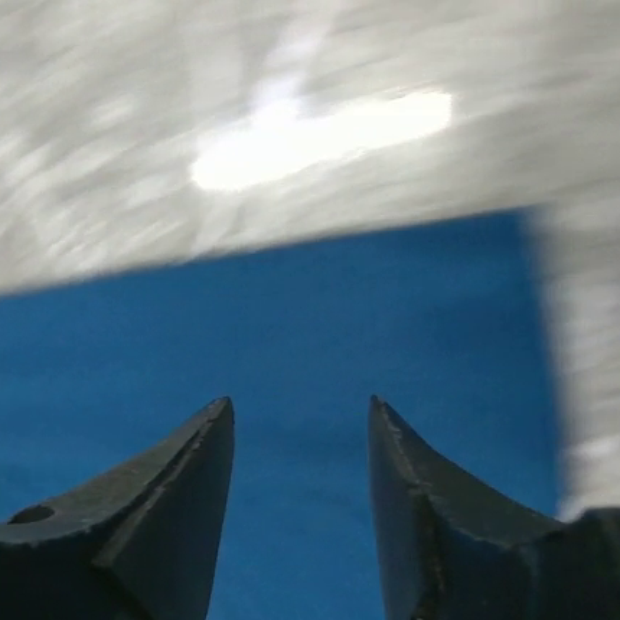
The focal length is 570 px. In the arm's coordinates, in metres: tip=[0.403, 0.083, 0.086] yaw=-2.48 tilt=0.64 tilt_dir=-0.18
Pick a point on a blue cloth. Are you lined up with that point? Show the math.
Blue cloth: pixel (13, 397)
Where the gripper would land if lowered straight down: (396, 321)
Offset right in the picture ≈ -0.234 m
Offset up in the picture ≈ -0.086 m
Picture right, in the arm's axes = (cos(yaw), sin(yaw)) = (cos(-2.48), sin(-2.48)) = (-0.789, -0.614)
Picture up, in the arm's axes = (-sin(yaw), cos(yaw)) = (0.614, -0.789)
Move = offset right × picture right + offset up × picture up = -0.234 × (-0.789, -0.614) + (-0.086) × (0.614, -0.789) = (0.132, 0.212) m
Target = tip + move = (0.403, 0.083) + (0.132, 0.212) = (0.535, 0.295) m
Distance to move = √(0.132² + 0.212²) = 0.250 m
Lined up (within 0.02 m)? 0.250 ≥ 0.02, so no
